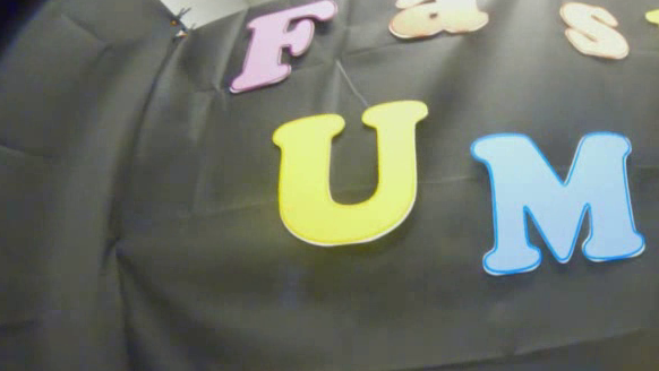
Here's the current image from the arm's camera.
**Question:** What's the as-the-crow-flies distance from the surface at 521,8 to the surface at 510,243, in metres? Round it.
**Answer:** 0.57 m

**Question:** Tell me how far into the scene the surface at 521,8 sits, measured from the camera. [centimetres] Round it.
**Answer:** 61 cm

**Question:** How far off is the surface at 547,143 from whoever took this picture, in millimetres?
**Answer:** 496 mm

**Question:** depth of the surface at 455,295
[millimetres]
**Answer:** 492 mm

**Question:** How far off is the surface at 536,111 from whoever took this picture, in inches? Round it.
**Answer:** 21 in

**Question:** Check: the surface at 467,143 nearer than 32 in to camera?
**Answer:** Yep

